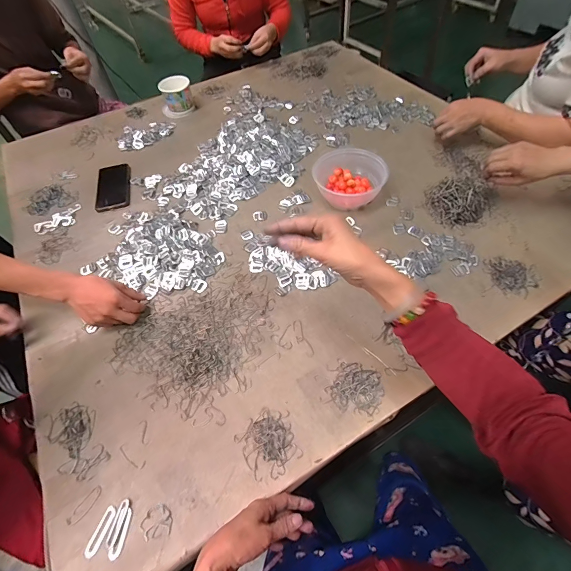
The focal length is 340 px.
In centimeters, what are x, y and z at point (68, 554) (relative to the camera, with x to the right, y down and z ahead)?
(-28.1, 34.7, 45.3)

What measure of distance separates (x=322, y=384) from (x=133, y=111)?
109.7 centimetres

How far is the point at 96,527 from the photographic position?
0.47 meters

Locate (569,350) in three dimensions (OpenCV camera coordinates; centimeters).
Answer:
(60.4, 13.6, 71.0)

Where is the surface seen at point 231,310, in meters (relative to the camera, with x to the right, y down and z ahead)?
(-0.103, 0.047, 0.646)

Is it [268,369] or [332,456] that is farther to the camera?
[268,369]

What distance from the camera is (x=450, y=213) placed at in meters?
0.72

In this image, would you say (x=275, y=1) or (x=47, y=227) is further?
(x=275, y=1)

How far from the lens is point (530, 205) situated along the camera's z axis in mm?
763

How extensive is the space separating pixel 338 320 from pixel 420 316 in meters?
0.27

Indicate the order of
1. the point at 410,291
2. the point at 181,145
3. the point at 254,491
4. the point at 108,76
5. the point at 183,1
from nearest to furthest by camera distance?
the point at 410,291 < the point at 254,491 < the point at 181,145 < the point at 183,1 < the point at 108,76

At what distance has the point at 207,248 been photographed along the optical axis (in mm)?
733

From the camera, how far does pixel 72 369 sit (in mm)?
601

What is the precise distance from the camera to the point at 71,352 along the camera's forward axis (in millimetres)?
619

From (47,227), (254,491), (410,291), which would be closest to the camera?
(410,291)

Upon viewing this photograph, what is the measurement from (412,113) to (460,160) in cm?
25.4

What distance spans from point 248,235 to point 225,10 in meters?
1.04

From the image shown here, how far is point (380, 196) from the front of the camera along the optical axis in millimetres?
795

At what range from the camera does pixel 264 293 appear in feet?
2.17

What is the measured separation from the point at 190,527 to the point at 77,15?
264.9 cm

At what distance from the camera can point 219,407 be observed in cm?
54.3

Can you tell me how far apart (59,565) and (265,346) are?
38.6cm

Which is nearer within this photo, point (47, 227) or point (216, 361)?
point (216, 361)
